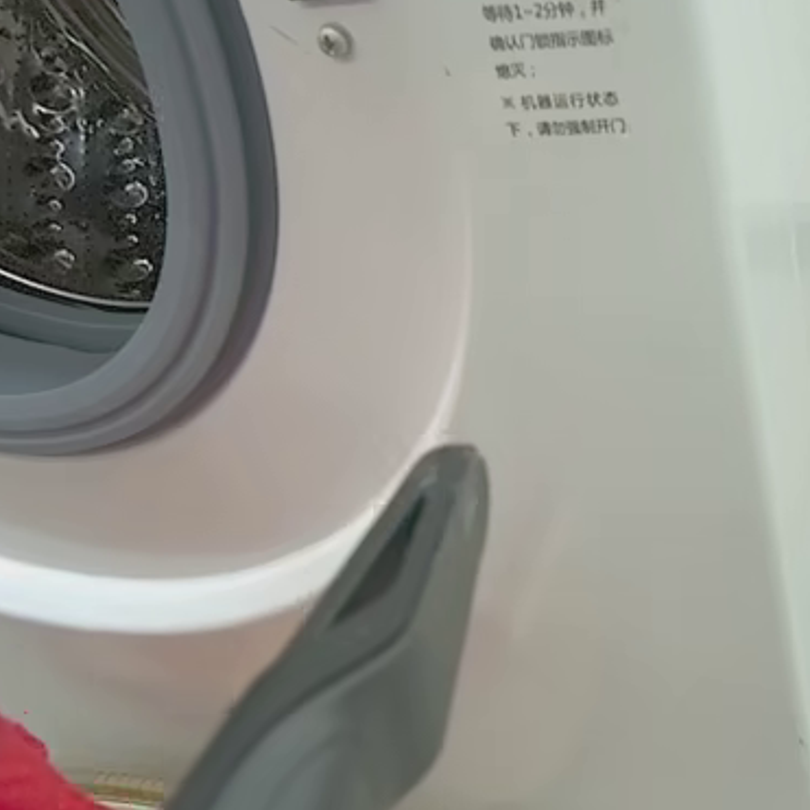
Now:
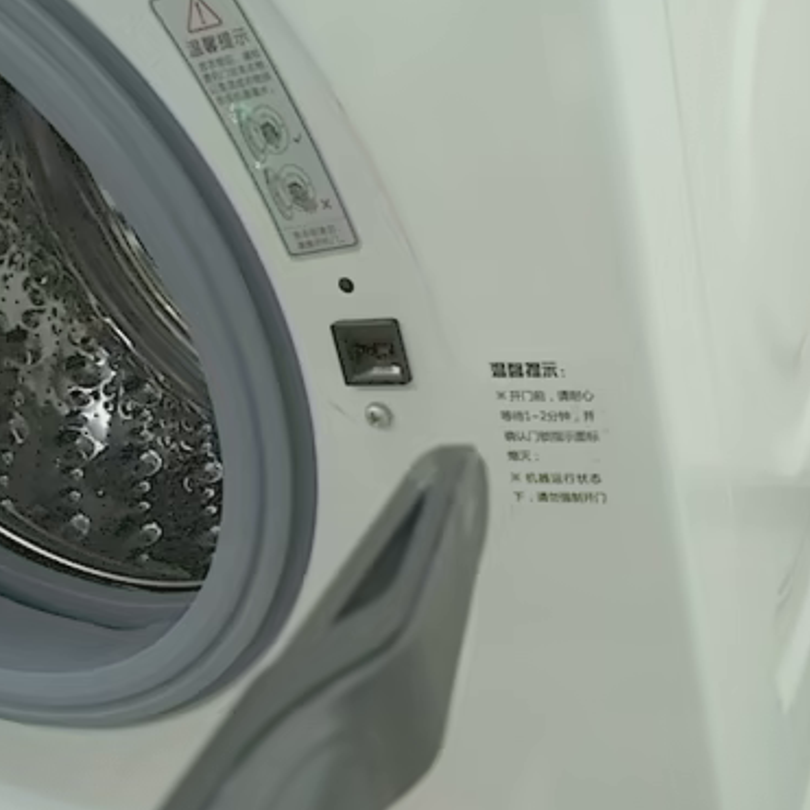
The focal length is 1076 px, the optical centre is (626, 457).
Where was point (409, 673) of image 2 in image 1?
on the gripper
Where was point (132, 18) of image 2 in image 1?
out of view
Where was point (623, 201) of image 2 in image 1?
out of view
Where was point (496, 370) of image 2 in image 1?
out of view
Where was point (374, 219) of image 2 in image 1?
out of view
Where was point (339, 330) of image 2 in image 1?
out of view
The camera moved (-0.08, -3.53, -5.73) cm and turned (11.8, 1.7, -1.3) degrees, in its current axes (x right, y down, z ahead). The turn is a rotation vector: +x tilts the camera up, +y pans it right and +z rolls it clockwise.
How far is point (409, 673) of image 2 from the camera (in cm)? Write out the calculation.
In image 1: it moves with the camera, so can't triangulate
Estimated depth ~ 8.5 cm
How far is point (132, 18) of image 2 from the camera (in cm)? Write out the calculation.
In image 1: out of view, so can't triangulate
Estimated depth ~ 30.6 cm
